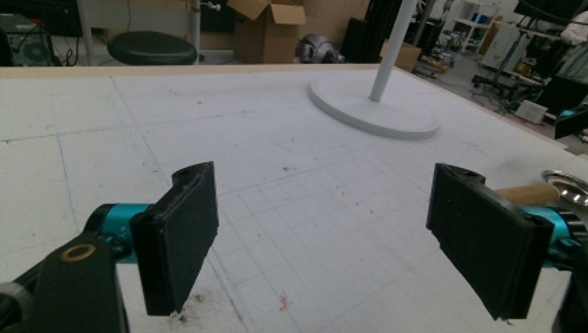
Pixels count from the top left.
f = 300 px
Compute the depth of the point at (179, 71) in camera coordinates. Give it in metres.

Somewhere near 0.440 metres.

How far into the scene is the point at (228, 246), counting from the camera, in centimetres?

It's 20.6 centimetres away.

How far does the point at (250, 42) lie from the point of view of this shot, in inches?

It's about 91.3 inches away.

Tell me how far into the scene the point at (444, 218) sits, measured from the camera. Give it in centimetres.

Looks like 9.5 centimetres.

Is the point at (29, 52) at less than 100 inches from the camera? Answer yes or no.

Yes

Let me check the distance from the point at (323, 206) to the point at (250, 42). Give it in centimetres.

231.6 centimetres or so.

